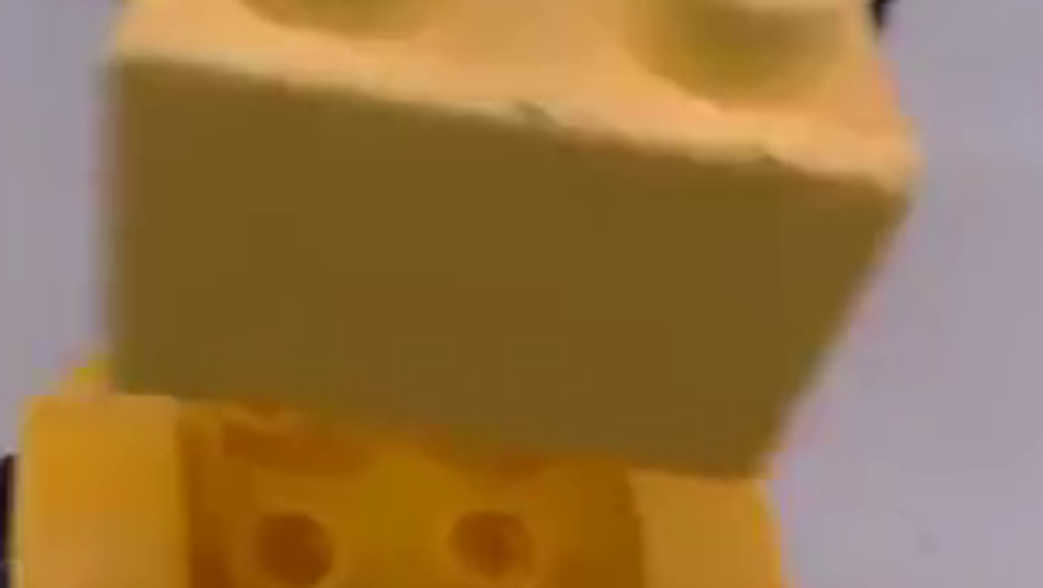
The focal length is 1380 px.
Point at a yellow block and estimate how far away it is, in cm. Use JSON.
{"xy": [509, 134], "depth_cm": 5.3}
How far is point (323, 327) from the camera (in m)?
0.061
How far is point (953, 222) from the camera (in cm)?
18.5
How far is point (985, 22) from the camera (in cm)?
21.9
